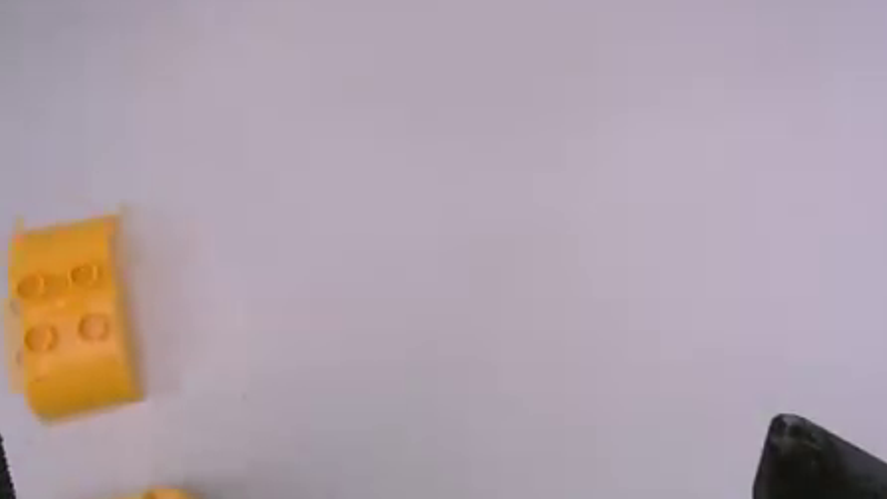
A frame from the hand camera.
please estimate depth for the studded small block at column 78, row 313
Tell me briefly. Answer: 9in, roughly.
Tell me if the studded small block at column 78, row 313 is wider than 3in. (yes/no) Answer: No.
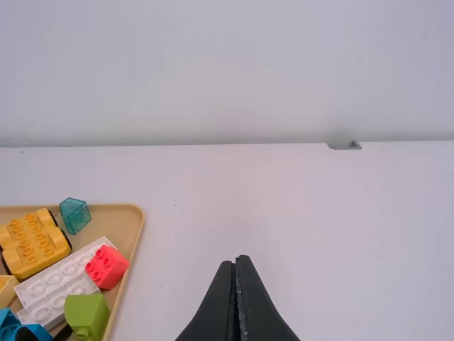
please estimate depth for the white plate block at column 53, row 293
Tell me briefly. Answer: 11in, roughly.
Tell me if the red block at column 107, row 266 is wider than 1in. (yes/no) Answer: Yes.
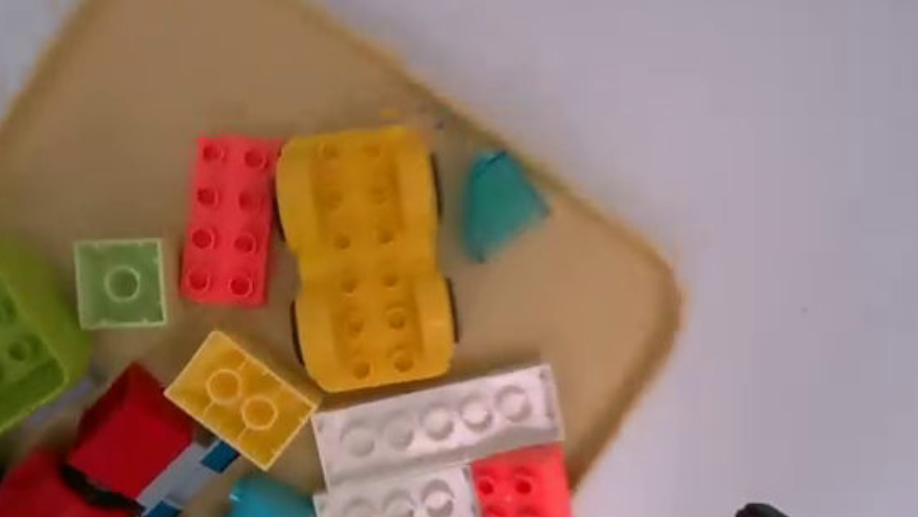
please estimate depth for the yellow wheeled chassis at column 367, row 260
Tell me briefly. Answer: 10in, roughly.
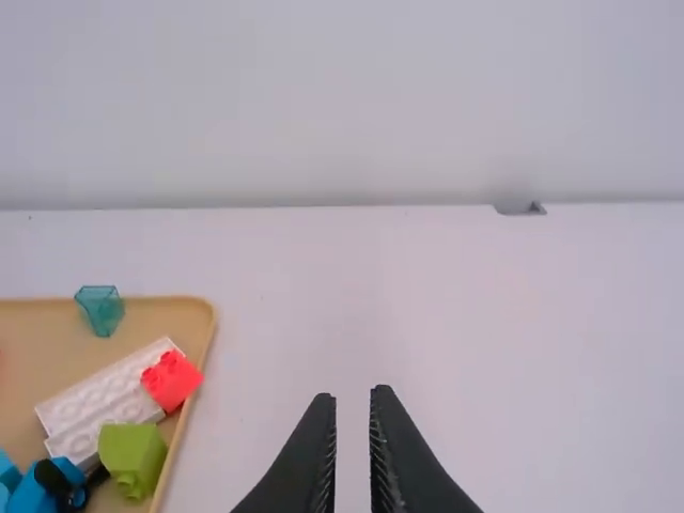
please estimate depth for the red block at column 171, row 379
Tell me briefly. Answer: 11in, roughly.
